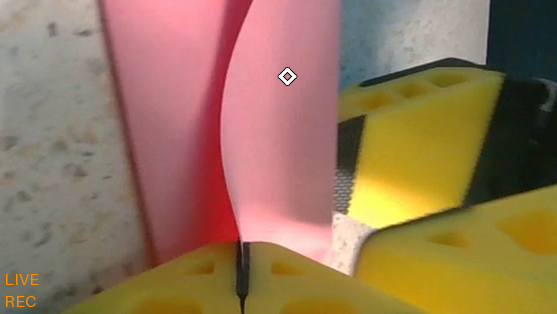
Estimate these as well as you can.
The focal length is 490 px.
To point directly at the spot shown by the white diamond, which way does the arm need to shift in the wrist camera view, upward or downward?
Up

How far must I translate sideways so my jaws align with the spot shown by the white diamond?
Right by 0.9cm

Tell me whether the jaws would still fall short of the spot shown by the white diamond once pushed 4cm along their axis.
No

